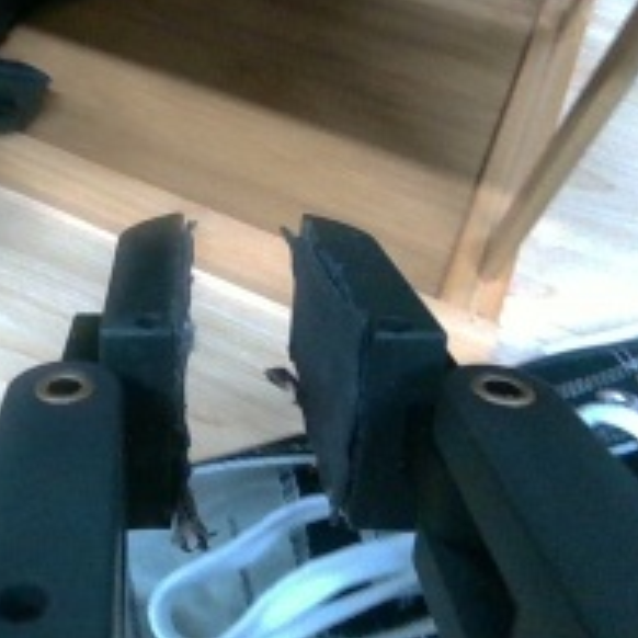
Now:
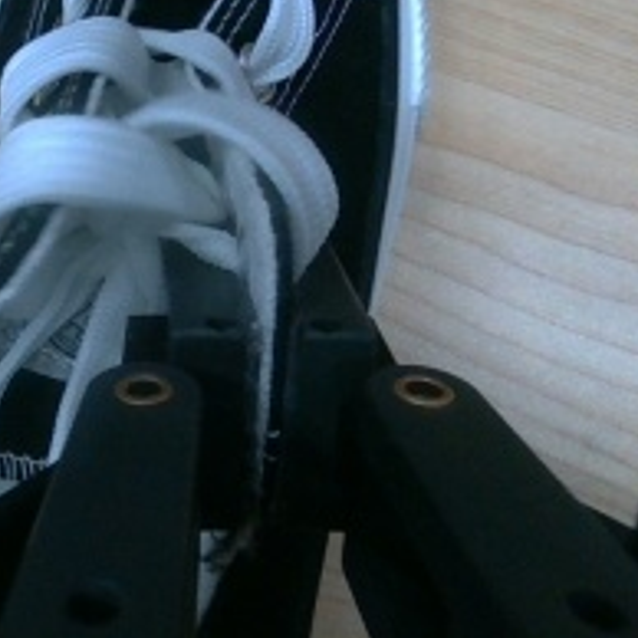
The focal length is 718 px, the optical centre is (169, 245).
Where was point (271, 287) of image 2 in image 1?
out of view
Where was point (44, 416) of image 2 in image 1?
out of view
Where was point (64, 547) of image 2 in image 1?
on the gripper
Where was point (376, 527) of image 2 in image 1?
on the gripper
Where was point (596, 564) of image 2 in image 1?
on the gripper
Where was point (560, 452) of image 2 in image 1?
out of view
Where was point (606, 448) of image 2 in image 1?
out of view
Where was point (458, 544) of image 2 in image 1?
on the gripper
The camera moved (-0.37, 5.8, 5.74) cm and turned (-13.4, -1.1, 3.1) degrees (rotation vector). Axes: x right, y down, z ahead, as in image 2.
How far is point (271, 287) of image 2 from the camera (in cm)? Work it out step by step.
Same point in image 1: out of view, so can't triangulate
Depth ≈ 9.1 cm
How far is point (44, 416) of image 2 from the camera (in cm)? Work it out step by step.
Same point in image 1: out of view, so can't triangulate
Depth ≈ 11.6 cm
